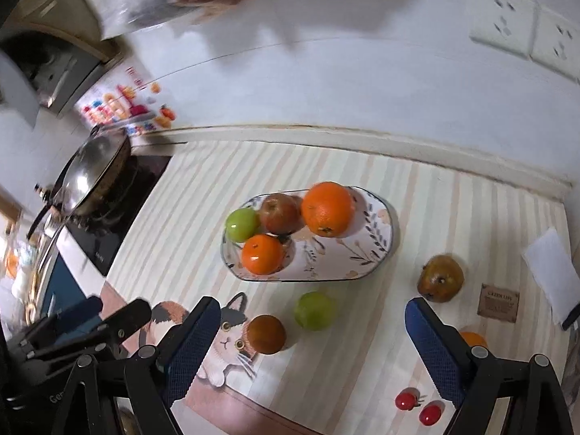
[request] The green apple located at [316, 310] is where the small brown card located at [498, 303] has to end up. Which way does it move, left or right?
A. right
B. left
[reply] B
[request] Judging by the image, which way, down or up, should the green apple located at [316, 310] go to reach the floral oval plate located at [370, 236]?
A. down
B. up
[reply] B
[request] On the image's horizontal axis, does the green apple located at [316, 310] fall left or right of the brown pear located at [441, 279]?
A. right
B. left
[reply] B
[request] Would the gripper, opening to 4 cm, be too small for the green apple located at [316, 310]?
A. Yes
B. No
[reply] A
